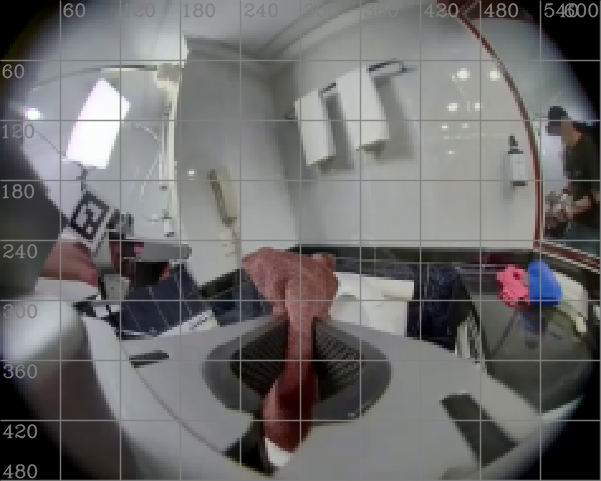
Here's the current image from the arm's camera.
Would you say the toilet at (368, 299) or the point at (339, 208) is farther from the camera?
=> the point at (339, 208)
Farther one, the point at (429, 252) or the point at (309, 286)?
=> the point at (429, 252)
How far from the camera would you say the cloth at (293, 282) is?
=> 10.7 cm
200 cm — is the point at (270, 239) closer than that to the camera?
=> yes
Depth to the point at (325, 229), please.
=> 72.5 cm
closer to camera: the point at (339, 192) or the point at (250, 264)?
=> the point at (250, 264)
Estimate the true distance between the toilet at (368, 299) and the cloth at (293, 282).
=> 42.1 cm
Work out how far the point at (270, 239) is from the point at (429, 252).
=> 72.2 cm
